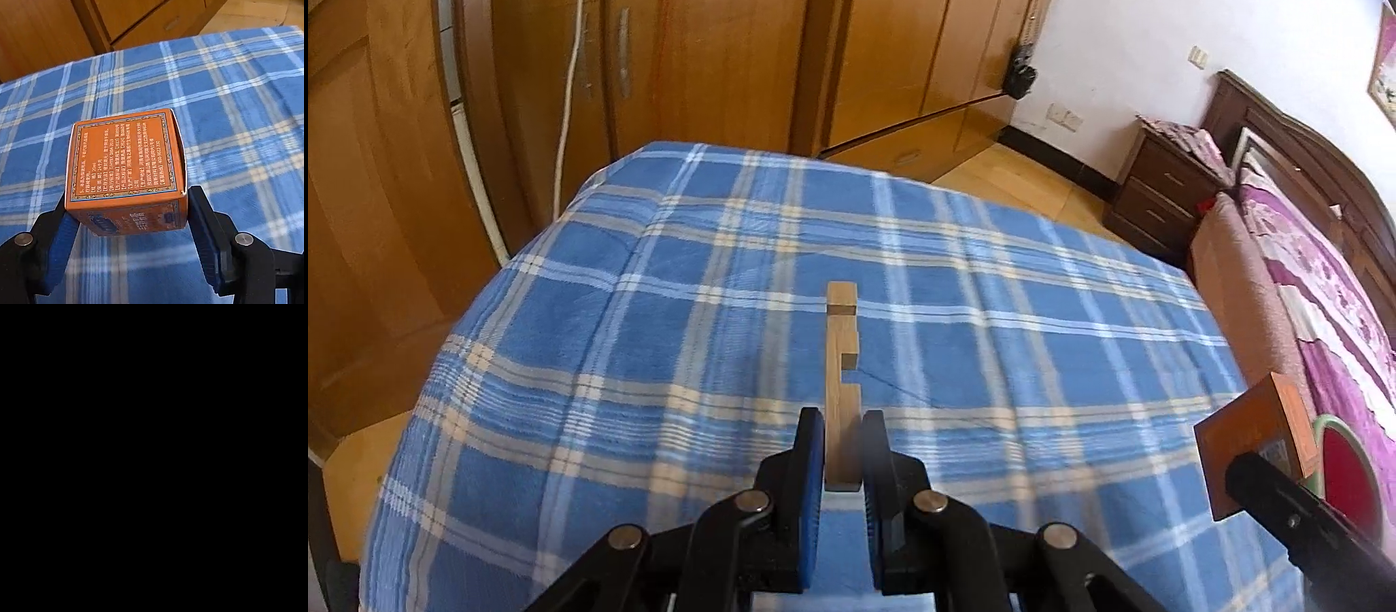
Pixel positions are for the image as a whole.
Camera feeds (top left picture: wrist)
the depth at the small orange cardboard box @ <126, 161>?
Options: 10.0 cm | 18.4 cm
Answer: 10.0 cm
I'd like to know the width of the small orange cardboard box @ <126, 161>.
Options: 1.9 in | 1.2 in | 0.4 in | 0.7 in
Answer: 1.9 in
